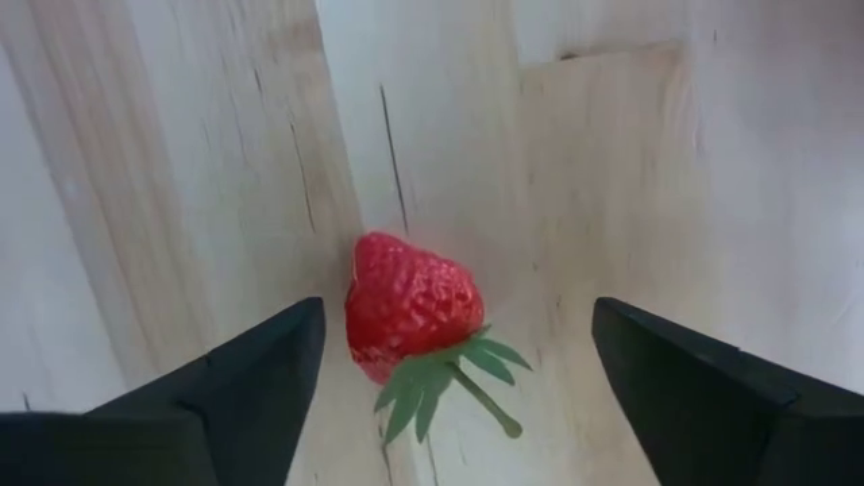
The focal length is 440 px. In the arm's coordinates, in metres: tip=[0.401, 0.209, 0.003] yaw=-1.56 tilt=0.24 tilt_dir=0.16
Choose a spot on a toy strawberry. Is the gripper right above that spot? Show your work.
Toy strawberry: pixel (415, 303)
Going straight down, the gripper lands at: (471, 315)
Error right in the image ≈ -0.012 m
Error up in the image ≈ 0.009 m
Image right, in the arm's axes = (cos(yaw), sin(yaw)) = (cos(-1.56), sin(-1.56)) = (0.011, -1.000)
Image up, in the arm's axes = (-sin(yaw), cos(yaw)) = (1.000, 0.011)
Move = error right × image right + error up × image up = -0.012 × (0.011, -1.000) + 0.009 × (1.000, 0.011) = (0.009, 0.012) m
Goal = tip + move = (0.401, 0.209) + (0.009, 0.012) = (0.410, 0.221) m
Length of the move = √(0.009² + 0.012²) = 0.015 m
Lined up (within 0.02 m)? 0.015 < 0.02, so yes
